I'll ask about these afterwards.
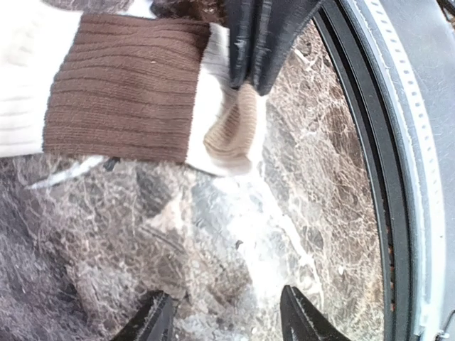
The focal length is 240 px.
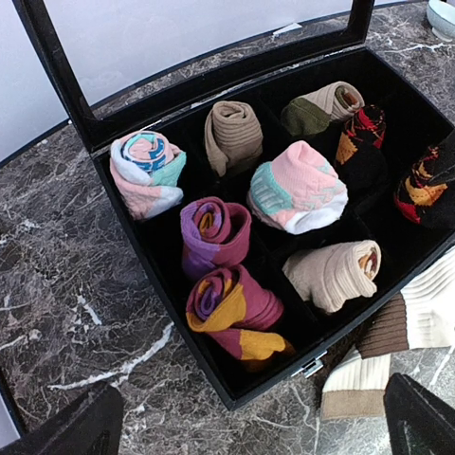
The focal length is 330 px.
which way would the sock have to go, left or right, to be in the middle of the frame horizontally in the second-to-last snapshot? right
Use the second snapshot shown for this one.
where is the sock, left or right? right
